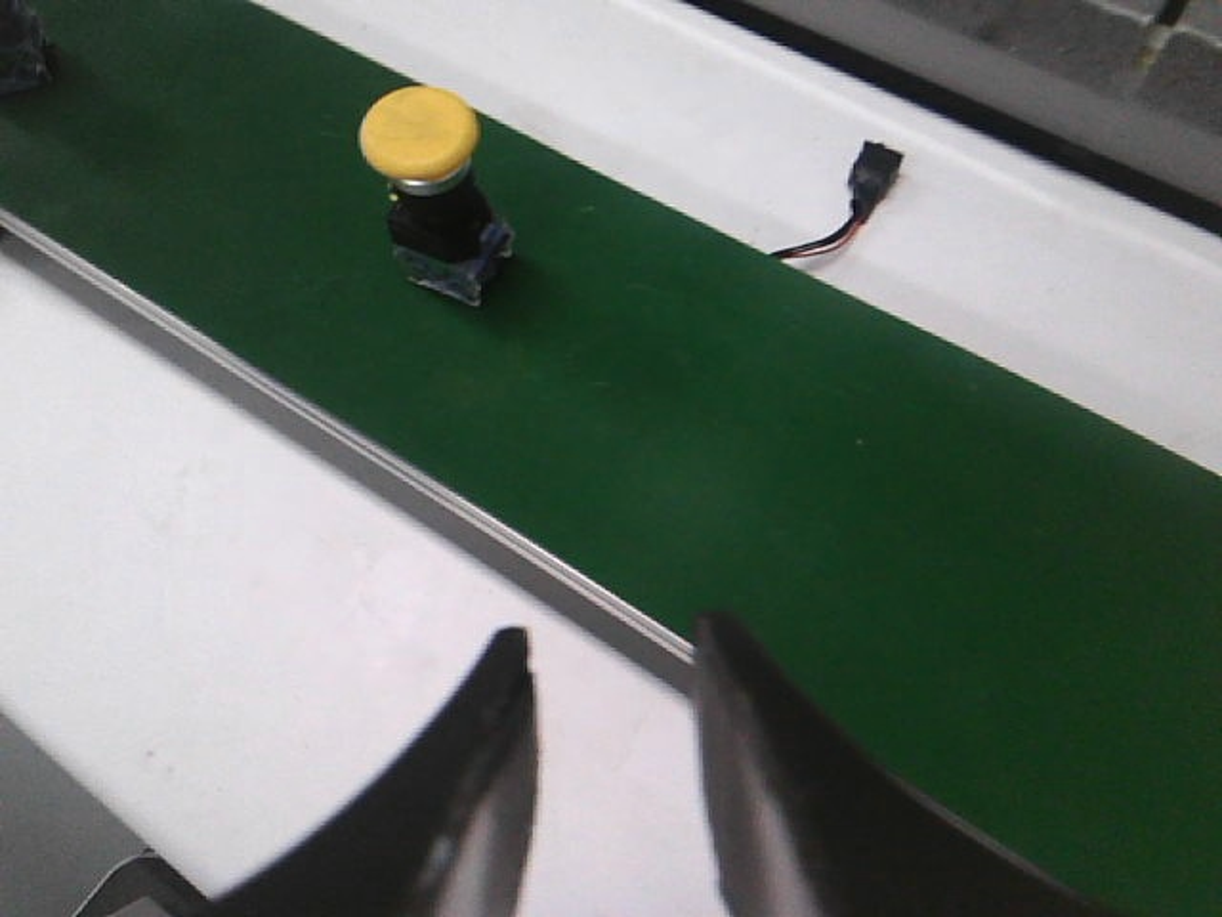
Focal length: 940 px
<question>Compared with 5.3 centimetres, is the yellow button wider?</question>
<answer>no</answer>
<question>From the camera's point of view, does the small black plug need to move closer or farther to get to the yellow button?</question>
<answer>closer</answer>
<question>The yellow button is the target. Which way does the small black plug have to move in the image to reach it, right or left?</question>
<answer>left</answer>
